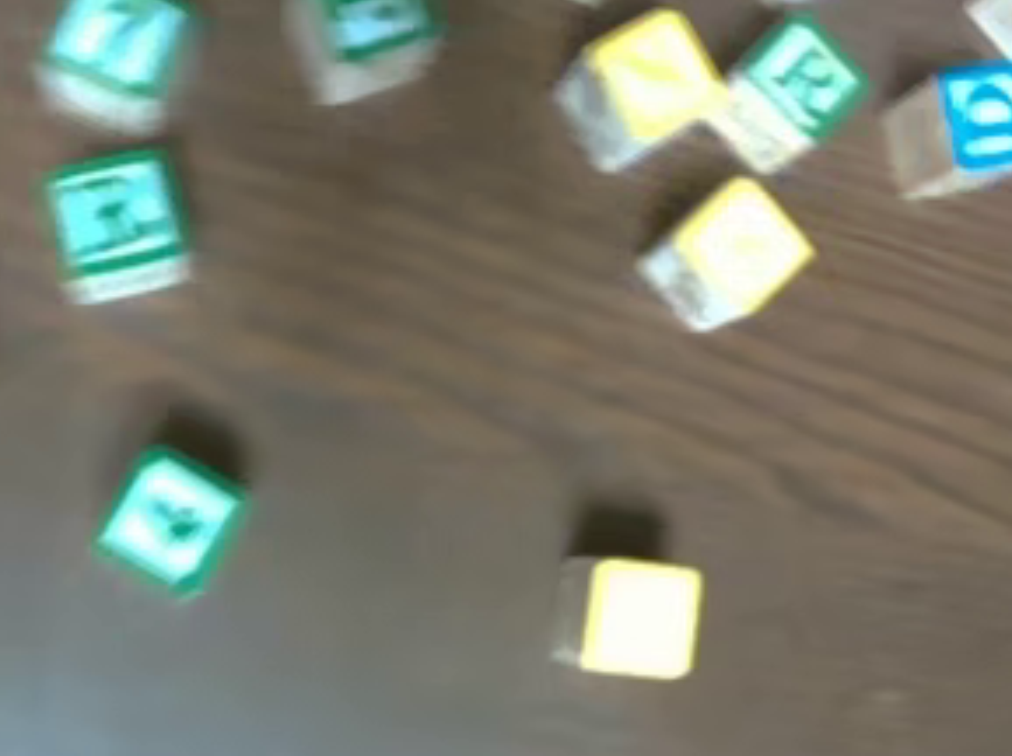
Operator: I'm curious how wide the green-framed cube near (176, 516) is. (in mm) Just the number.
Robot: 30
